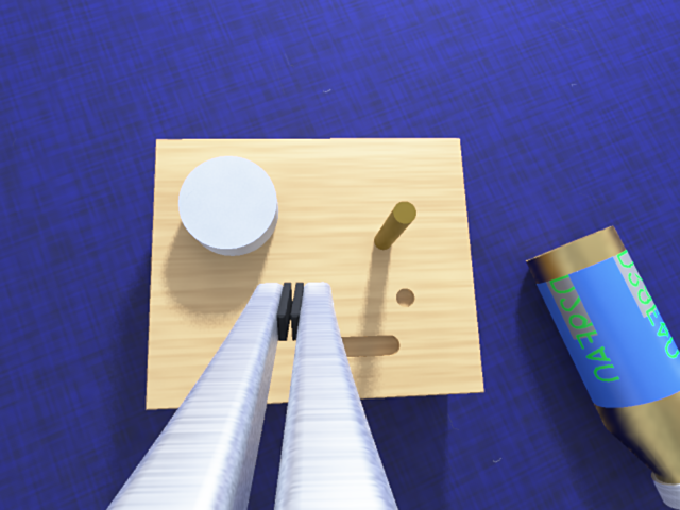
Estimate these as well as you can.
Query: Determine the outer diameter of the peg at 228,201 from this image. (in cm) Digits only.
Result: 4.5
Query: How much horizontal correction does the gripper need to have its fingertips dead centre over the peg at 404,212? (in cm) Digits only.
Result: 5.8
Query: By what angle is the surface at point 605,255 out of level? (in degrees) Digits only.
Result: 1
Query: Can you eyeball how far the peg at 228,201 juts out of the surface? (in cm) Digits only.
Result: 1.7
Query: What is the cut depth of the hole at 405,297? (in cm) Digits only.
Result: 0.4
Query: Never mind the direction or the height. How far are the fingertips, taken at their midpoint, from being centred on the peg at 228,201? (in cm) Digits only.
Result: 6.3
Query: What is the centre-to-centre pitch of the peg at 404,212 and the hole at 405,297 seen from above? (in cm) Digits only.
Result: 3.1
